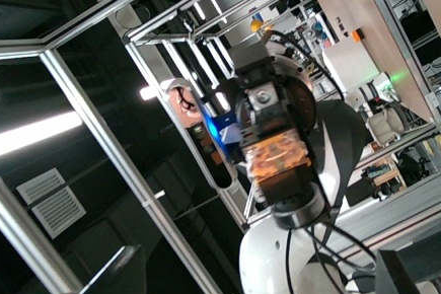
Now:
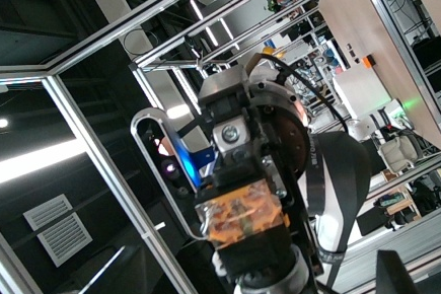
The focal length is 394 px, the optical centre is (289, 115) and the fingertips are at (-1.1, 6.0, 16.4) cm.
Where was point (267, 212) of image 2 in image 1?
[295, 153]
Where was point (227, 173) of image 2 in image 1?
[264, 125]
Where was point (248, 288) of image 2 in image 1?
[279, 212]
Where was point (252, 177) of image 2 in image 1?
[285, 127]
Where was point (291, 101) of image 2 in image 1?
[298, 72]
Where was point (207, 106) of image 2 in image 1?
[242, 75]
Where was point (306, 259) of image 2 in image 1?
[322, 193]
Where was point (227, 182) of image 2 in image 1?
[265, 132]
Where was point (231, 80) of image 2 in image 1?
[258, 54]
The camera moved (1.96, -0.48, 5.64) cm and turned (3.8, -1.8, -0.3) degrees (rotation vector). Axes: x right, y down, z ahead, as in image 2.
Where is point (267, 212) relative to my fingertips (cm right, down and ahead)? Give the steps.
Same point in image 1: (295, 153)
Lens distortion: small
Corrected for the turn = (295, 153) rotated by (-3.8, 1.8, 0.3) degrees = (307, 180)
Shift in x = 307 - 267 = 40 px
Pixels from centre = 307 - 289 = 18 px
Depth = (focal length * move right - pixels from centre * move ahead) / shift = (394 * 1.96 - 18 * 5.64) / 40 = (772.24 - 101.52) / 40 = 670.72 / 40 = 16.8 cm
Right of the camera = (x - centre x) * depth / focal length = (267 - 289) * 16.8 / 394 = -0.9 cm
Down from the camera = (y - centre y) * depth / focal length = (212 - 115) * 16.8 / 394 = 4.1 cm
Offset = (right, down, depth) - fingertips = (-0.9, 4.1, 16.8) - (-1.1, 6.0, 16.4) = (0.2, -1.9, 0.4) cm
Would closing now pinch that exact spot? maybe
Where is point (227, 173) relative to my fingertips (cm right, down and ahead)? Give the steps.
Same point in image 1: (264, 125)
Lens distortion: small
Corrected for the turn = (264, 125) rotated by (-3.8, 1.8, 0.3) degrees = (276, 151)
Shift in x = 276 - 227 = 49 px
Pixels from centre = 276 - 289 = -13 px
Depth = (focal length * move right - pixels from centre * move ahead) / shift = (394 * 1.96 - (-13) * 5.64) / 49 = (772.24 - (-73.32)) / 49 = 845.56 / 49 = 17.3 cm
Right of the camera = (x - centre x) * depth / focal length = (227 - 289) * 17.3 / 394 = -2.7 cm
Down from the camera = (y - centre y) * depth / focal length = (173 - 115) * 17.3 / 394 = 2.5 cm
Offset = (right, down, depth) - fingertips = (-2.7, 2.5, 17.3) - (-1.1, 6.0, 16.4) = (-1.6, -3.5, 0.9) cm
Would closing now pinch that exact spot? no
